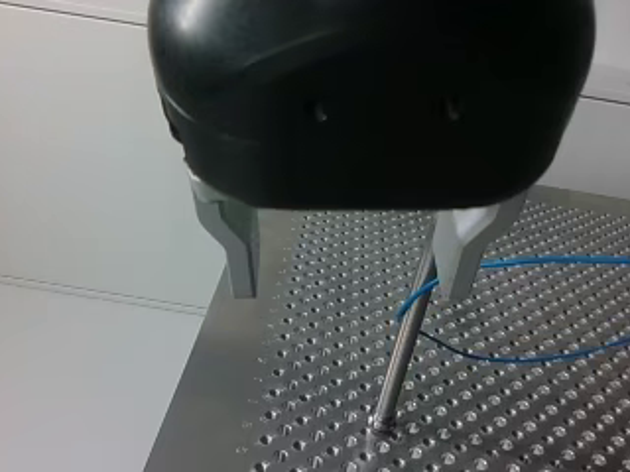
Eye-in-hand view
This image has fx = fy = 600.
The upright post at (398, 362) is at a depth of 35.0 cm.
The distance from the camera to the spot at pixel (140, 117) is 126.8 cm.
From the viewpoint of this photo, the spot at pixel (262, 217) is 60.3 cm away.
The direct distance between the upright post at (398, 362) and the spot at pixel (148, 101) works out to 104.6 cm.
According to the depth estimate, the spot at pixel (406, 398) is 40.4 cm from the camera.
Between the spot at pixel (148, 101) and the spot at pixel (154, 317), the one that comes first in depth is the spot at pixel (148, 101).
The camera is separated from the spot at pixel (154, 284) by 147.4 cm.
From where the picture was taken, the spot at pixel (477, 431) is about 38.6 cm away.
